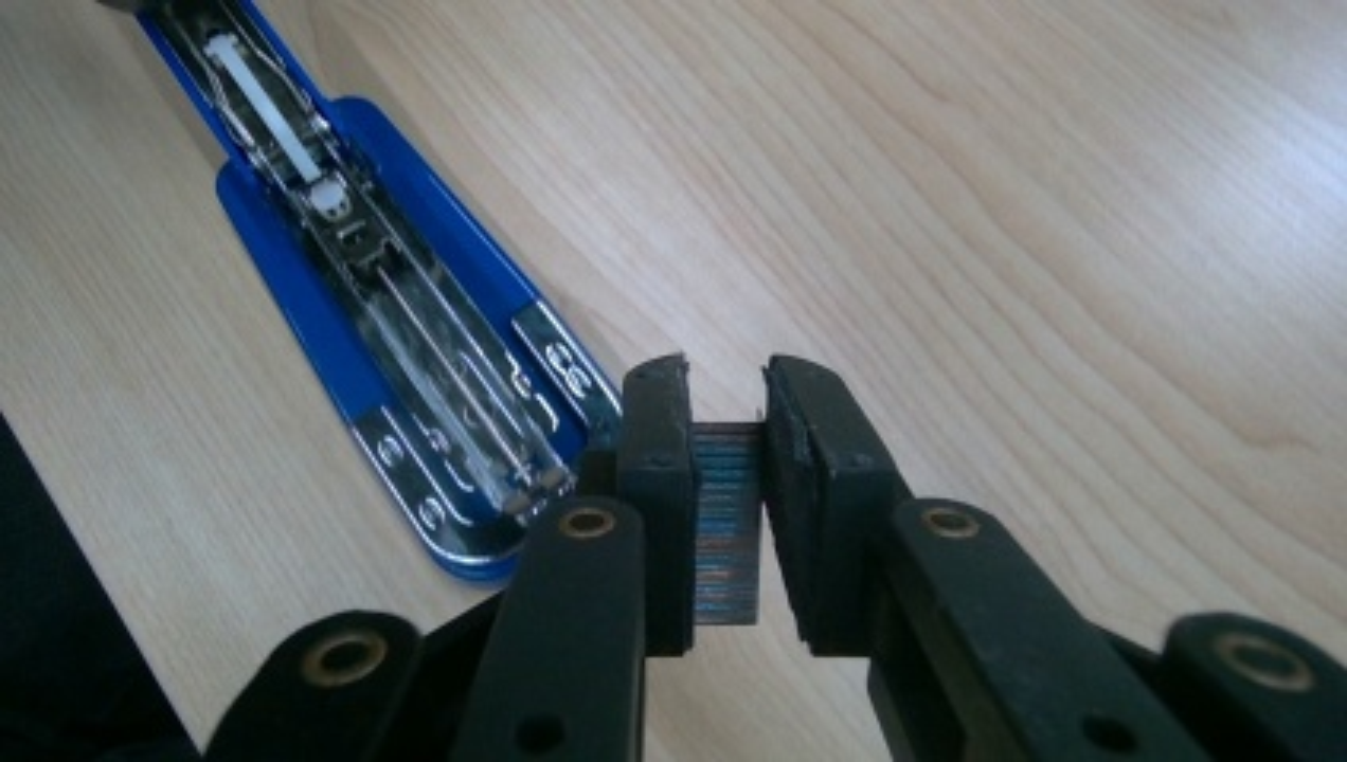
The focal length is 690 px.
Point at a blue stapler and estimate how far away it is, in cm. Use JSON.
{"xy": [474, 398], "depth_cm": 15.0}
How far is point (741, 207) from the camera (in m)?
0.195
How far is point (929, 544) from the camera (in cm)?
6.8
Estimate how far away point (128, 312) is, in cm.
17.9
